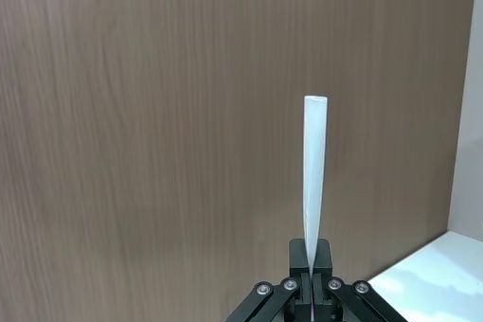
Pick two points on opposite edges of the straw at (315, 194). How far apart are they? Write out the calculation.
Physical span: about 6.9 cm
Edges: (315, 96), (315, 259)
Span in the image = 259 - 96 = 163 px
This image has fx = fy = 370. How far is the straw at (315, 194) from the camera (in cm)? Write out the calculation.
Distance from the camera = focal length * physical span / span in the image = 370 * 6.9 / 163 = 15.7 cm
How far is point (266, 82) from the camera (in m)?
0.405
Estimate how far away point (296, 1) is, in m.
0.409
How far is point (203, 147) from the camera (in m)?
0.369
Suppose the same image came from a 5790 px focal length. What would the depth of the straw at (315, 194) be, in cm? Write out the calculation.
Distance from the camera = focal length * physical span / span in the image = 5790 * 6.9 / 163 = 245.1 cm
